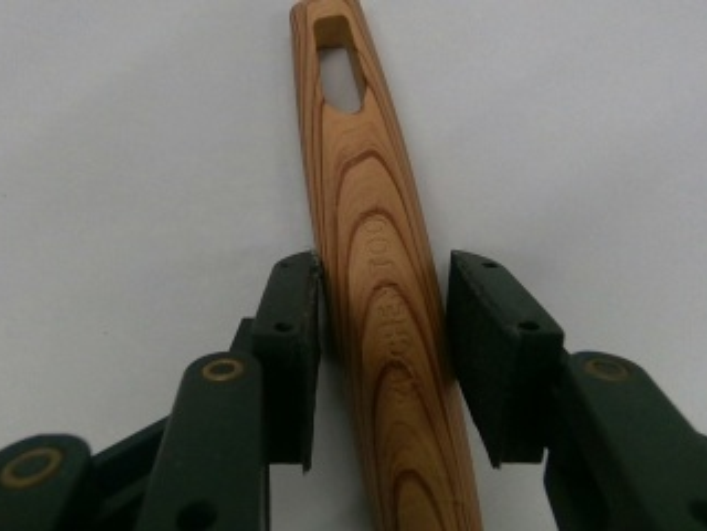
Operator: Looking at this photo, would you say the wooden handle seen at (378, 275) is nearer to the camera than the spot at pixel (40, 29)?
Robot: Yes
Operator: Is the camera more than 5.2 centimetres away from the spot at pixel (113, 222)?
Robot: Yes
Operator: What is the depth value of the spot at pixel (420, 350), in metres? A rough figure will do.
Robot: 0.09 metres
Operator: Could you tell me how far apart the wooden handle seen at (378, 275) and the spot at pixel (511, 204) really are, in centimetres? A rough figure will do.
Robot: 4 centimetres
